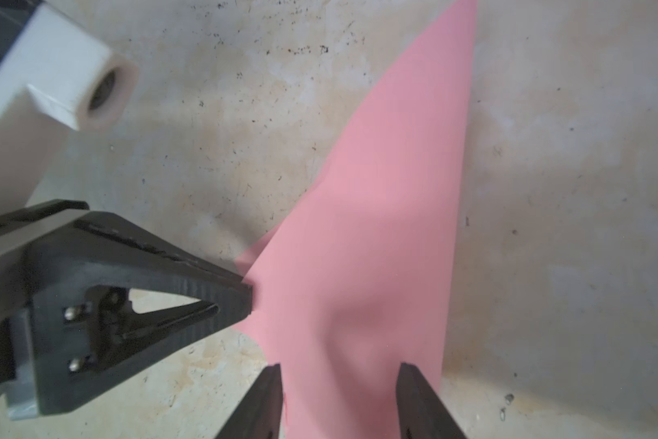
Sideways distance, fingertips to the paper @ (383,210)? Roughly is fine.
20 mm to the right
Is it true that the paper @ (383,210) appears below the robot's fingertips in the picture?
no
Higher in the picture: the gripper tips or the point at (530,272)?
the point at (530,272)
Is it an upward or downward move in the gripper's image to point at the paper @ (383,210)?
up
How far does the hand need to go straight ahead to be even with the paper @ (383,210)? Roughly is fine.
62 mm
